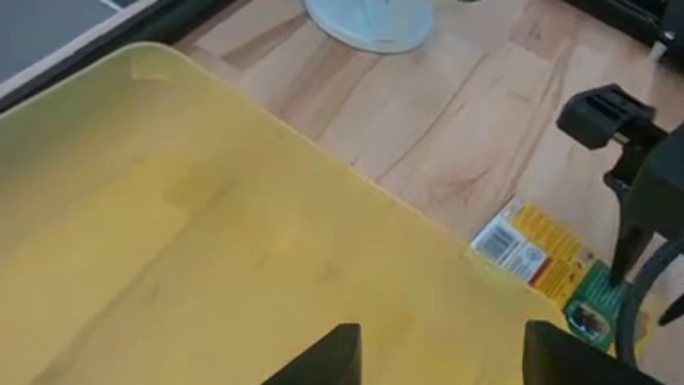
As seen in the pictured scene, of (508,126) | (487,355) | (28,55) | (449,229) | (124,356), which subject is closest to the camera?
(124,356)

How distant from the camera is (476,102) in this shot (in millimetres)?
450

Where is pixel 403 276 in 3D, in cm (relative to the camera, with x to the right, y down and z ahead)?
(3.4, 4.7, 32.0)

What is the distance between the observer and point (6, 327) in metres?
0.277

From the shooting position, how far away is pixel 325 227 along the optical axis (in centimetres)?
32.9

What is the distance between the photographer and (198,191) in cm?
34.6

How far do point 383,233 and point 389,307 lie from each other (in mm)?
46

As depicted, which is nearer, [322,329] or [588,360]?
[588,360]

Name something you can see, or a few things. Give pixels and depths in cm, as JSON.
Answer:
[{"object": "translucent yellow bin", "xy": [122, 271], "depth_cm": 30.5}]

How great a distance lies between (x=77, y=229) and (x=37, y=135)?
0.166 feet

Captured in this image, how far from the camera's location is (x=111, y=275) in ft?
0.994

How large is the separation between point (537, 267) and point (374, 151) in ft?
0.429

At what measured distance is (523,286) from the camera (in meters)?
0.266

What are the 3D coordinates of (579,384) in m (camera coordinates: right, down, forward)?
(0.033, 0.026, 0.076)

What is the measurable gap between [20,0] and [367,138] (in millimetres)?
1697

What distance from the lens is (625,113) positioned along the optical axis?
0.313m

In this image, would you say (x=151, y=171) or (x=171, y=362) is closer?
(x=171, y=362)

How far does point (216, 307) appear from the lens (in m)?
0.303
